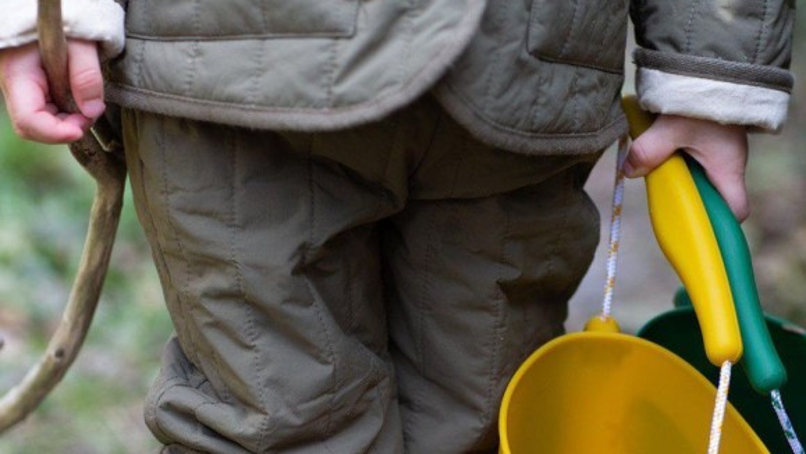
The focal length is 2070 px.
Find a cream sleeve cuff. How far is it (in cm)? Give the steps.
Position in the image: (712, 99)
Endpoints: (636, 87), (788, 112)
Apparent span = √((788 − 636)² + (112 − 87)²) = 154 px
Real span ≈ 7.7 cm
Depth = focal length × real span ÷ apparent span = 2070 × 7.7 ÷ 154 = 103.5 cm
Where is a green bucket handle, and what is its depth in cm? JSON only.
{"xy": [760, 344], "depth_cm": 100.8}
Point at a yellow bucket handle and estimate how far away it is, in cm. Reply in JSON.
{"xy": [716, 318], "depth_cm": 100.8}
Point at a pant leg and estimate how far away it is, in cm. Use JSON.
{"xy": [259, 429], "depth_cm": 101.5}
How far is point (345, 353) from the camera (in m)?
1.033
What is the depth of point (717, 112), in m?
1.031
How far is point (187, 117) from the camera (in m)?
0.970
